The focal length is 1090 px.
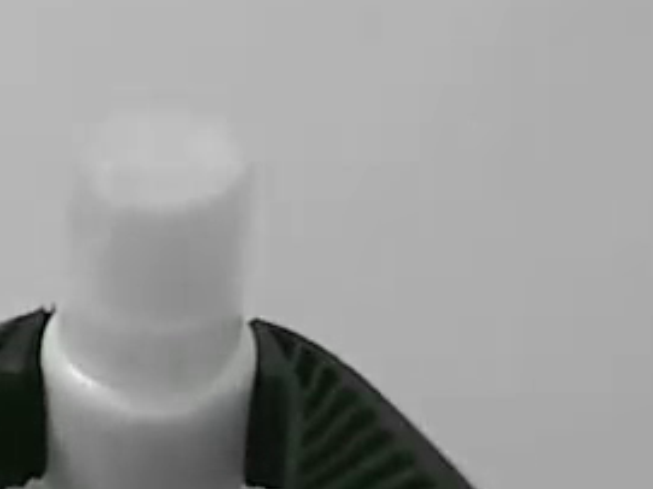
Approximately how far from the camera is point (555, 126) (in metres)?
0.459

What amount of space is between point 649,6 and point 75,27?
26.3 centimetres

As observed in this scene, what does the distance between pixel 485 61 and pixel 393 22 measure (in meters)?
0.042

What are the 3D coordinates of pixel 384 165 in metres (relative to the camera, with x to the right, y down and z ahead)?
(0.026, -0.036, 0.493)

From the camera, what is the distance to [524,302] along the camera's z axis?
494 millimetres

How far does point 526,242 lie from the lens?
1.585 feet

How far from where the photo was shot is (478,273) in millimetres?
496

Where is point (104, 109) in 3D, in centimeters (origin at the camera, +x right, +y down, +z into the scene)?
(-10.9, -6.6, 52.7)

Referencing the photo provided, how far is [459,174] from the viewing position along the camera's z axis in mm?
482

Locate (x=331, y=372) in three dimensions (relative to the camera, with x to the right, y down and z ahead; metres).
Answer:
(0.000, 0.013, 0.119)

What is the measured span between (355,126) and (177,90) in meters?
0.089

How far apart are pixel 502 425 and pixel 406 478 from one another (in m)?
0.424

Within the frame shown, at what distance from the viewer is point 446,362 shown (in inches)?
20.30

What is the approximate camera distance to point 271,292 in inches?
20.93

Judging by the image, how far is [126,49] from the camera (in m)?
0.515

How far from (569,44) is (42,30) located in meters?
0.253

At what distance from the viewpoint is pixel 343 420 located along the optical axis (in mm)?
111

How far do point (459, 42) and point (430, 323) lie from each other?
0.432 ft
